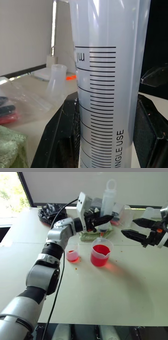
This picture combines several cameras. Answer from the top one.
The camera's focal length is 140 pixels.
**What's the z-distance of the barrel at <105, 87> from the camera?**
6.5cm

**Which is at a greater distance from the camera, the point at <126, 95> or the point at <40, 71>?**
The point at <40, 71>

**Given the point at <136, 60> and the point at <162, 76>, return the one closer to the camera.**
The point at <136, 60>

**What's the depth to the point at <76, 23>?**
6.5cm

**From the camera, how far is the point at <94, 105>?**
7.0cm

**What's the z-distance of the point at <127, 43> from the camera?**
5.9cm

